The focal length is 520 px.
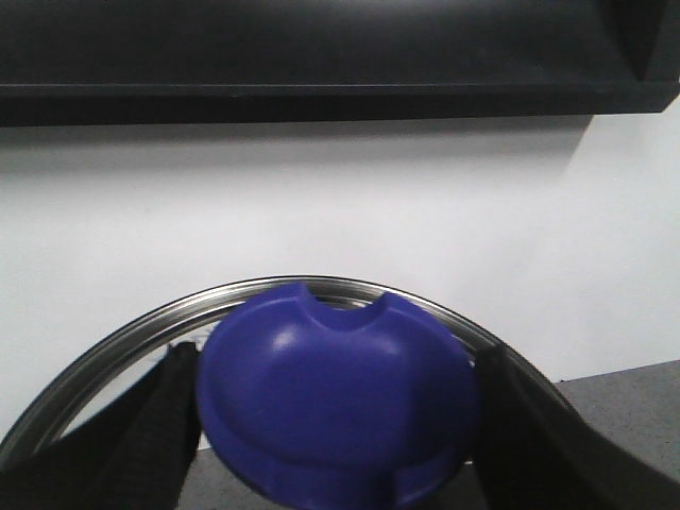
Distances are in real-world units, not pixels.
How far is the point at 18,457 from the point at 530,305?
19.87 inches

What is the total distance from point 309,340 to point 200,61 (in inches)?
8.52

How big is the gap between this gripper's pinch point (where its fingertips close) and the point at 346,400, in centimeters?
0.4

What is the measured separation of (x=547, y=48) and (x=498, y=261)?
19.6 centimetres

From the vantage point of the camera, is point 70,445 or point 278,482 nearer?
point 70,445

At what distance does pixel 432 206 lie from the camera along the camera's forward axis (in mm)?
438

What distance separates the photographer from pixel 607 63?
37.1 centimetres

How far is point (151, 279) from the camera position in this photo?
0.39 m

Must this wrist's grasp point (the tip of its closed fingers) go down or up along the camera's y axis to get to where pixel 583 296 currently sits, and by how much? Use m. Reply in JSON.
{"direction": "down", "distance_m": 0.031}

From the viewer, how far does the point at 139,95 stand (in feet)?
0.90

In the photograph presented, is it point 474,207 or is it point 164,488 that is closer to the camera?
point 164,488

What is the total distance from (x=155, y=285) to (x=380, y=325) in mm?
297

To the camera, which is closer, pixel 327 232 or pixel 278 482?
pixel 278 482

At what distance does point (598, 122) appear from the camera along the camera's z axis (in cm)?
45.6

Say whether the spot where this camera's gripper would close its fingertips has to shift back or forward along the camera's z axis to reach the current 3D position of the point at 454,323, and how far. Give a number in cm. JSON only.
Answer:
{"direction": "forward", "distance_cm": 7.4}

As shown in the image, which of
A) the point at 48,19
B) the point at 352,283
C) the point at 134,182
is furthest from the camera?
the point at 134,182

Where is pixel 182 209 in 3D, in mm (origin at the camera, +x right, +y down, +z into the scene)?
(-112, -17, 372)

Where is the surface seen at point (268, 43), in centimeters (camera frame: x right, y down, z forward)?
(-4.2, -11.0, 30.4)

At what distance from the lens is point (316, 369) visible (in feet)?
0.40

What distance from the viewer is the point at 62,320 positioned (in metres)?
0.38

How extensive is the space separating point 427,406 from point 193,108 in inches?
8.97

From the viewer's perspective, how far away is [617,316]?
560 mm

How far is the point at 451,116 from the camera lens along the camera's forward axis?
13.78 inches

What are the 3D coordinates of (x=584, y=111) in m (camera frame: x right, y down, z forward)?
(0.174, -0.088, 0.376)

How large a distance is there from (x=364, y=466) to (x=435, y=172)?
34.3cm

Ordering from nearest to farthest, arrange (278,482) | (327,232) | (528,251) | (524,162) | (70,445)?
(70,445), (278,482), (327,232), (524,162), (528,251)

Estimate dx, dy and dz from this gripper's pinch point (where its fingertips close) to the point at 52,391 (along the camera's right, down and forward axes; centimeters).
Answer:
(-8.3, 1.3, 3.8)
